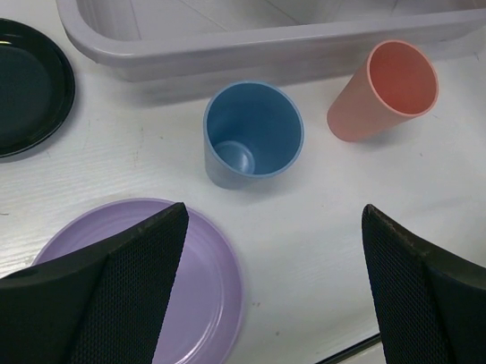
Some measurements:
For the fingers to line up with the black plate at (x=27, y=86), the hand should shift 26.3 centimeters to the left.
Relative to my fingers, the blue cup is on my left.
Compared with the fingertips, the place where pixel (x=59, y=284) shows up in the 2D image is lower.
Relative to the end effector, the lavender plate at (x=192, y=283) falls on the left.
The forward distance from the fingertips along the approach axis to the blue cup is 19.8 centimeters.
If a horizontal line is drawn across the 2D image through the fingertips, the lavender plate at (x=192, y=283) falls below it.
